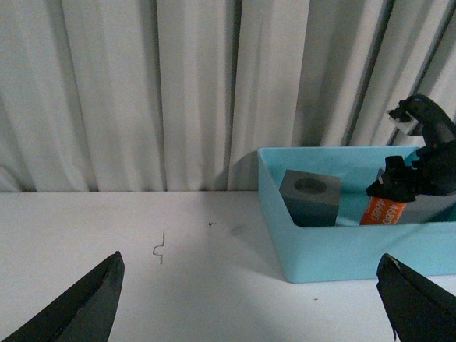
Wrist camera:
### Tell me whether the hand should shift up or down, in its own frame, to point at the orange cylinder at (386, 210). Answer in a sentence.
It's down in the gripper's frame.

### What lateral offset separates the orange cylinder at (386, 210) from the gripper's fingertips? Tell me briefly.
Maybe 22.2 centimetres to the right.

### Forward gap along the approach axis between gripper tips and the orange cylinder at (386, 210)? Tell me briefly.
Close to 27.0 centimetres.

